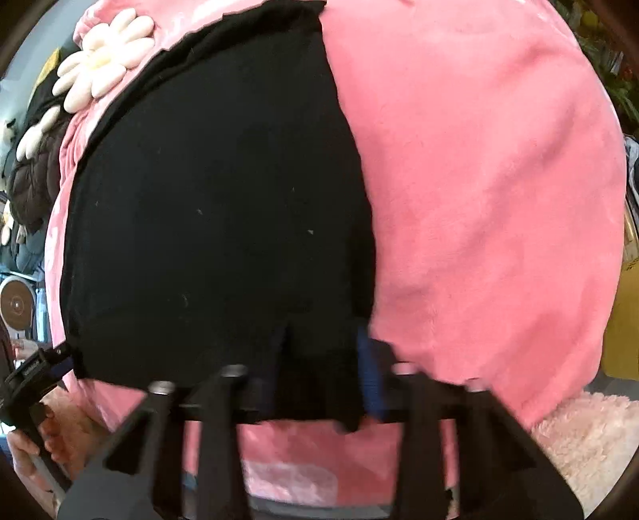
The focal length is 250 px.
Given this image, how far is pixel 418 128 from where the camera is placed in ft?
0.440

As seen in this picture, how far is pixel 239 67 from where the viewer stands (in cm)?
14.7

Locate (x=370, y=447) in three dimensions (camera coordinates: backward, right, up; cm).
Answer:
(-10.3, 2.7, -10.2)

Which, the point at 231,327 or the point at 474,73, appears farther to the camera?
the point at 474,73

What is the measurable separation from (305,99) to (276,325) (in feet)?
0.437

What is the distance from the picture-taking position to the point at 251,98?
0.451 feet

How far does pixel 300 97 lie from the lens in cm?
13.2

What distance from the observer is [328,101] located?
133mm

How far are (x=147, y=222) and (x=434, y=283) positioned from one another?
0.587ft

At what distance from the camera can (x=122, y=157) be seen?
156mm

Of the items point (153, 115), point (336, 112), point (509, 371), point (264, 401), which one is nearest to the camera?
point (264, 401)

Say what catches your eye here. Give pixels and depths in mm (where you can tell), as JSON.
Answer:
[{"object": "dark puffer jacket", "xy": [32, 180]}, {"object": "pink blanket", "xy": [479, 180], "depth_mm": 118}]

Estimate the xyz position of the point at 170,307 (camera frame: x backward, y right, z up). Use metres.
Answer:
(-0.126, -0.090, -0.029)

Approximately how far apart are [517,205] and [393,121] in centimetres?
9.6

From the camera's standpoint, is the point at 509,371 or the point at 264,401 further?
the point at 509,371

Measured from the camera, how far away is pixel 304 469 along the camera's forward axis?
0.345 feet

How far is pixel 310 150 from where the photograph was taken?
126 millimetres

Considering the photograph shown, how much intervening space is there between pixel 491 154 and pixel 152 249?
0.227m
